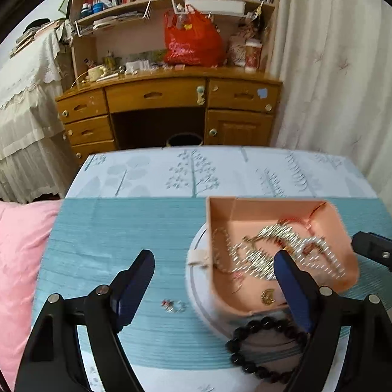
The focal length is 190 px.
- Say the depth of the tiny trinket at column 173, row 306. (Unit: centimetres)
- 17.3 cm
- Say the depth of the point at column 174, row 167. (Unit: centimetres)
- 32.8 cm
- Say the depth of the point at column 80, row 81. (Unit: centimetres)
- 84.9 cm
